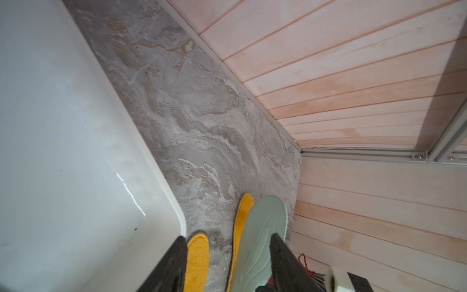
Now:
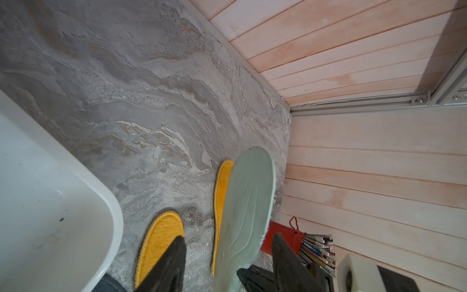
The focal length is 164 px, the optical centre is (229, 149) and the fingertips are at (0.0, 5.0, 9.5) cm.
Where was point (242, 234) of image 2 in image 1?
[262, 257]
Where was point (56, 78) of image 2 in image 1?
[150, 129]
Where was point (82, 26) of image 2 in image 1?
[169, 96]
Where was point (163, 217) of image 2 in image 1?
[196, 237]
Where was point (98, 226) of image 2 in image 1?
[166, 237]
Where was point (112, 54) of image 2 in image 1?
[182, 112]
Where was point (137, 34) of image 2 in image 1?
[198, 98]
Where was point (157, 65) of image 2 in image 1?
[207, 118]
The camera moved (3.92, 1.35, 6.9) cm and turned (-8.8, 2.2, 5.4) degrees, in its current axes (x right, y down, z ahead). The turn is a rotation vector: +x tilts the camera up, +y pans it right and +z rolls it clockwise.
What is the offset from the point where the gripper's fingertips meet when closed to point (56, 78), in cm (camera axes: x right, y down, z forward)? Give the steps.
Same point in image 1: (150, 129)
Lens distortion: small
Without the rotation = (150, 129) rotated by (8.8, -2.2, -5.4) degrees = (137, 110)
Disparity in x = 137 − 56 = 81 px
Pixels from centre = 137 − 229 = -92 px
Depth = (focal length × move right − pixels from centre × move ahead) ÷ disparity = (164 × 3.92 − (-92) × 6.9) ÷ 81 = (642.88 − (-634.8)) ÷ 81 = 1277.68 ÷ 81 = 15.8 cm
Right of the camera ≈ -16.8 cm
Down from the camera ≈ -6.5 cm
From the fingertips = (right, down, depth) − fingertips = (-16.8, -6.5, 15.8) − (0.0, 5.0, 9.5) = (-16.8, -11.5, 6.3) cm
Between the fingers? no
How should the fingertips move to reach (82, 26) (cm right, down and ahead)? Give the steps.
Same point in image 1: (169, 96)
Lens distortion: small
Without the rotation = (169, 96) rotated by (8.8, -2.2, -5.4) degrees = (151, 72)
Disparity in x = 151 − 82 = 69 px
Pixels from centre = 151 − 229 = -78 px
Depth = (focal length × move right − pixels from centre × move ahead) ÷ disparity = (164 × 3.92 − (-78) × 6.9) ÷ 69 = (642.88 − (-538.2)) ÷ 69 = 1181.08 ÷ 69 = 17.1 cm
Right of the camera ≈ -15.3 cm
Down from the camera ≈ -12.1 cm
From the fingertips = (right, down, depth) − fingertips = (-15.3, -12.1, 17.1) − (0.0, 5.0, 9.5) = (-15.3, -17.1, 7.6) cm
Between the fingers? no
